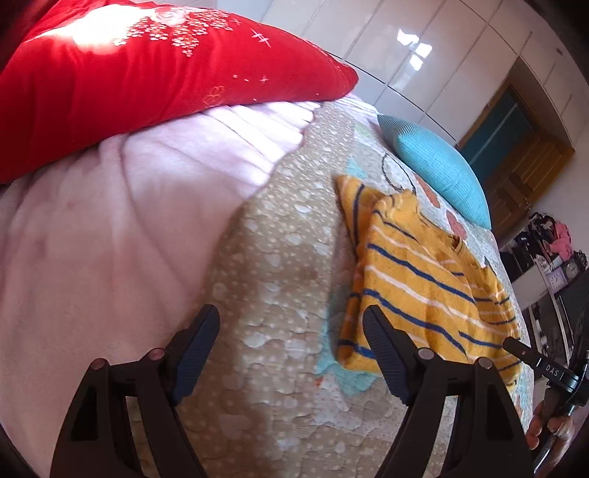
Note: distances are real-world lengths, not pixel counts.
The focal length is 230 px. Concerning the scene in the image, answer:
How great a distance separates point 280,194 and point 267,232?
53mm

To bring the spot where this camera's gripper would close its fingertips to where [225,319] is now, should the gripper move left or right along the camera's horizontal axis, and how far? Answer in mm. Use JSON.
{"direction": "left", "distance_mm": 40}

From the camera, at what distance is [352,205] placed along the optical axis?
0.239 meters

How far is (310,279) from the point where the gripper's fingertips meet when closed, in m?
0.050

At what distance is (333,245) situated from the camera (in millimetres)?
213

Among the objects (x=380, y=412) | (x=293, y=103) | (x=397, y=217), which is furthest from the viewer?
(x=293, y=103)

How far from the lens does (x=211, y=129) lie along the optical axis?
26.4 cm

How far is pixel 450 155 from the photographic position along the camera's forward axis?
47.5 centimetres

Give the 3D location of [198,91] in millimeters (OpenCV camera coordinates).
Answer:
(-115, -190, 213)

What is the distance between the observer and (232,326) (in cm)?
12.8

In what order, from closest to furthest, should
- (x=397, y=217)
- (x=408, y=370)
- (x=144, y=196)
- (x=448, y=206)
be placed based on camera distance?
(x=408, y=370) < (x=144, y=196) < (x=397, y=217) < (x=448, y=206)

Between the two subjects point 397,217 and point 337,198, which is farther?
point 337,198

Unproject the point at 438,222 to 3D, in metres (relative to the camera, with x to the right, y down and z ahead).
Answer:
(0.322, -0.052, 0.418)

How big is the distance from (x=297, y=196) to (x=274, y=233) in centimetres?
6.1

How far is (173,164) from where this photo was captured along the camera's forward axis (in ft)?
0.628

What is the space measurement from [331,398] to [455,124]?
235.6 centimetres

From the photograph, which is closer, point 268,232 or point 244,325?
point 244,325

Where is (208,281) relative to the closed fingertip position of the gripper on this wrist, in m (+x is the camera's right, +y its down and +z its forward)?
(-0.054, -0.012, 0.008)

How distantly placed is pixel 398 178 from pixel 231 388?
0.482 meters

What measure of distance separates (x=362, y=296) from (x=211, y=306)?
0.102 m

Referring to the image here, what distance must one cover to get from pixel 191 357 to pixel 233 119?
0.313m

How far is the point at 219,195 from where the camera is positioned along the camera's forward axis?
0.632 feet

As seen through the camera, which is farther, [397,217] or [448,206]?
[448,206]

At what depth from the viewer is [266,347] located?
12.9cm

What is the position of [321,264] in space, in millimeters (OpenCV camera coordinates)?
(26, 16, 192)

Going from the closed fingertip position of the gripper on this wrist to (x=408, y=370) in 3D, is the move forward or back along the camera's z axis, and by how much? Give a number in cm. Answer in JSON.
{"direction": "back", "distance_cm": 6.7}

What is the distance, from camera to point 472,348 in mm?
170
